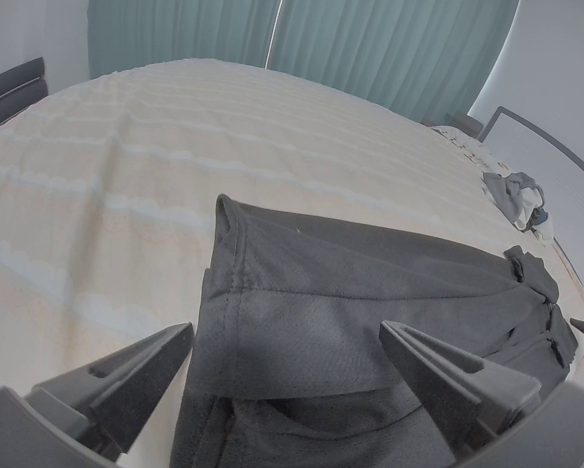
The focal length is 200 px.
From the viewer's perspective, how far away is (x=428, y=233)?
0.209m

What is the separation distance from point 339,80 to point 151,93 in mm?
1404

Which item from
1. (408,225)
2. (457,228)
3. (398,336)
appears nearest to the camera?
(398,336)

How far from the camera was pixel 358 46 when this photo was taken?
1.035 m

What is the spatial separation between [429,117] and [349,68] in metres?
0.806

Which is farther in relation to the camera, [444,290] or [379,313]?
[444,290]

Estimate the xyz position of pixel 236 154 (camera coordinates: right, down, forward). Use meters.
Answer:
(-0.059, -0.083, 0.202)

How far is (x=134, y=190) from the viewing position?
0.432ft

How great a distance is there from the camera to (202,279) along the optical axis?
4.28 inches

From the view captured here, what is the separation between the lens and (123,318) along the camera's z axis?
0.079 m

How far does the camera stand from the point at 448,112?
132.7cm

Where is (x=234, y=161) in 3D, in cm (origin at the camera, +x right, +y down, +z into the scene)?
(-5.8, -7.3, 19.3)

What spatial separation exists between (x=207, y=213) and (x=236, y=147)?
0.109 metres

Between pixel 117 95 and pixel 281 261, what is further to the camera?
pixel 117 95

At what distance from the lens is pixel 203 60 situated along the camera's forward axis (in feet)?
2.615

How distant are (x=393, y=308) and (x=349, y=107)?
0.687 meters

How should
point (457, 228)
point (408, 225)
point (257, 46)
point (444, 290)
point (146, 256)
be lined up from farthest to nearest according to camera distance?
point (257, 46)
point (457, 228)
point (408, 225)
point (444, 290)
point (146, 256)

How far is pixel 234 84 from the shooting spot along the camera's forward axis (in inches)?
17.47

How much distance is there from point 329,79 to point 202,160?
1518 millimetres

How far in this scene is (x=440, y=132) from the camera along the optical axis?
3.607 feet

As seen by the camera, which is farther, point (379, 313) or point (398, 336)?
point (379, 313)

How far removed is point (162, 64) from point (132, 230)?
886mm

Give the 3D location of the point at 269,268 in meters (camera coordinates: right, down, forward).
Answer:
(-0.012, 0.019, 0.111)
